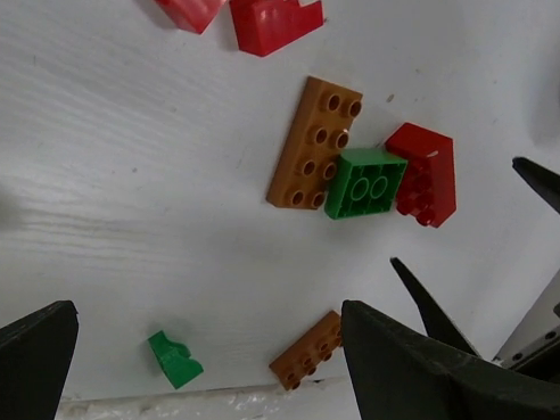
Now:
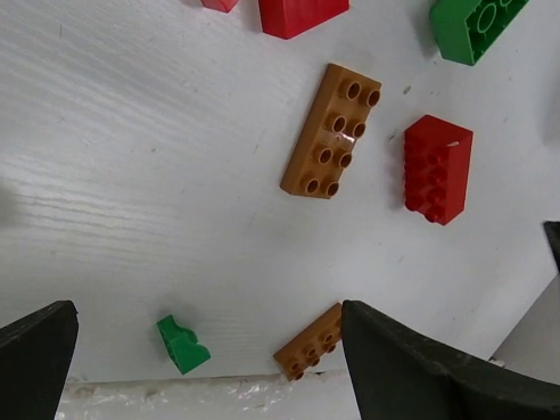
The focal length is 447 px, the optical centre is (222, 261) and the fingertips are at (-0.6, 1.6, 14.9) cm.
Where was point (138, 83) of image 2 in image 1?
[115, 106]
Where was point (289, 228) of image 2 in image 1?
[277, 240]
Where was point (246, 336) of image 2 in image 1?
[240, 348]
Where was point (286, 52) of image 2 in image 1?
[263, 69]
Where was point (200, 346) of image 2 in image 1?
[192, 360]
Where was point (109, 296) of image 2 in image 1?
[99, 314]
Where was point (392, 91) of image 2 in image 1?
[374, 101]
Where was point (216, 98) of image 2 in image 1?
[196, 117]
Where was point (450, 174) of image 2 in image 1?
[435, 180]
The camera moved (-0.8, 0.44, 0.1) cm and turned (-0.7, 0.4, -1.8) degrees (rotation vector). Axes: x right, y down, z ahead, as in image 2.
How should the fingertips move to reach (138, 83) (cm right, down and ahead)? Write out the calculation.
Same point in image 1: (115, 106)
Lens distortion: small
Corrected for the turn = (115, 106) rotated by (0.7, -0.4, 1.8) degrees = (116, 96)
Shift in x = 116 - 138 = -22 px
Pixels from centre = 116 - 222 = -106 px
Depth = (focal length × move right - pixels from centre × move ahead) / shift = (447 × (-0.8) - (-106) × 0.1) / (-22) = (-357.6 - (-10.6)) / (-22) = -347 / (-22) = 15.8 cm
Right of the camera = (x - centre x) × depth / focal length = (138 - 222) × 15.8 / 447 = -3.0 cm
Down from the camera = (y - centre y) × depth / focal length = (83 - 261) × 15.8 / 447 = -6.3 cm
From the fingertips = (right, down, depth) - fingertips = (-3.0, -6.3, 15.8) - (-0.6, 1.6, 14.9) = (-2.4, -7.9, 0.9) cm
Would the fingertips close on that exact spot? no
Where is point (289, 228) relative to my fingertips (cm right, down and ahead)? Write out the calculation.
Same point in image 1: (277, 240)
Lens distortion: small, but the point shifts too little to triangulate reliably
Estimated depth ≈ 25.3 cm
Right of the camera = (x - centre x) × depth / focal length = (289 - 222) × 25.3 / 447 = 3.8 cm
Down from the camera = (y - centre y) × depth / focal length = (228 - 261) × 25.3 / 447 = -1.9 cm
From the fingertips = (right, down, depth) - fingertips = (3.8, -1.9, 25.3) - (-0.6, 1.6, 14.9) = (4.4, -3.5, 10.4) cm
Would the fingertips close on that exact spot? no
